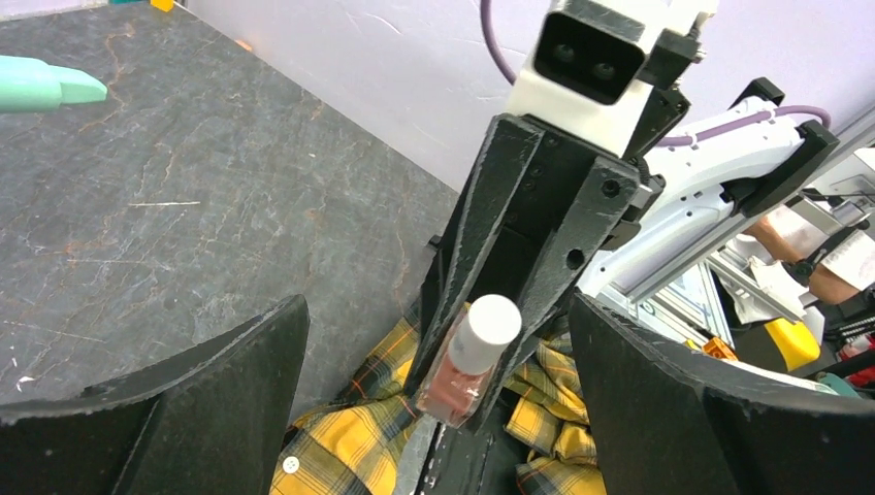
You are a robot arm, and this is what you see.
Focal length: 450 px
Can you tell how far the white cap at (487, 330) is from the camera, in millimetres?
127 mm
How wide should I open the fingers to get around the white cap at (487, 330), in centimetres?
1.5 cm
